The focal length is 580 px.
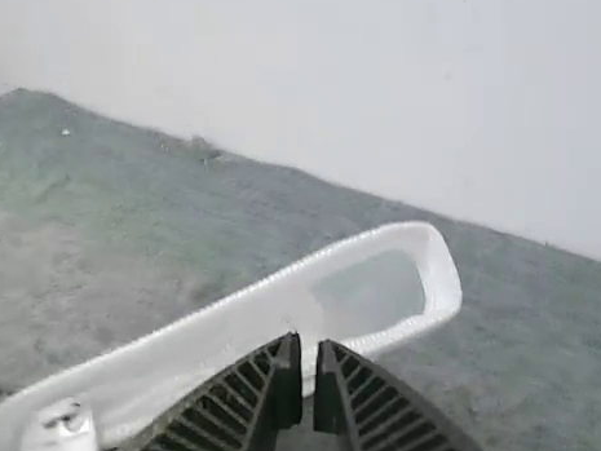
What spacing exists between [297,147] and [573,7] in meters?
0.284

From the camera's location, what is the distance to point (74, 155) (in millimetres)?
606

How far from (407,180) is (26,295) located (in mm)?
325

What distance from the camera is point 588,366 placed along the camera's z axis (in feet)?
1.156

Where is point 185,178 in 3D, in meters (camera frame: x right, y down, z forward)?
(-0.108, -0.044, 0.562)

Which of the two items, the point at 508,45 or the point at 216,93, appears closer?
the point at 508,45

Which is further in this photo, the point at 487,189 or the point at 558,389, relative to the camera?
the point at 487,189

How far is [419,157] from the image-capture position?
520mm

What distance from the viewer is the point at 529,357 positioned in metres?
0.363

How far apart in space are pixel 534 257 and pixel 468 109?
13.2cm

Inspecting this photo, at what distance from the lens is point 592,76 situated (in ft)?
1.345

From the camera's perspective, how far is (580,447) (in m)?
0.307

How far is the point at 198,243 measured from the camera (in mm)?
484

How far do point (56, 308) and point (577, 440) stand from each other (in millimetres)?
345

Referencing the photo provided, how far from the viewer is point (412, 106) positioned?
49.8cm

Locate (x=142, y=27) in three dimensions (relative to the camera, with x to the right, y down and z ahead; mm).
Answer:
(-157, -198, 603)

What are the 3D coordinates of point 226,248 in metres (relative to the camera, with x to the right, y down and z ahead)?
(-0.059, 0.019, 0.478)

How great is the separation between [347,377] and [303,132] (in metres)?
0.475

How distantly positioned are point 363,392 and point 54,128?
618 millimetres

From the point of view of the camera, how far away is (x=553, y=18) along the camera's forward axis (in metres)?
0.403
